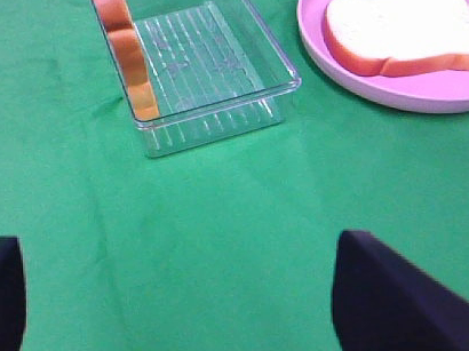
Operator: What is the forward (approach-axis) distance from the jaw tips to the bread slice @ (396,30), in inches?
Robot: Around 15.3 inches forward.
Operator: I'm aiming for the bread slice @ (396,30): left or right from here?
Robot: My answer: right.
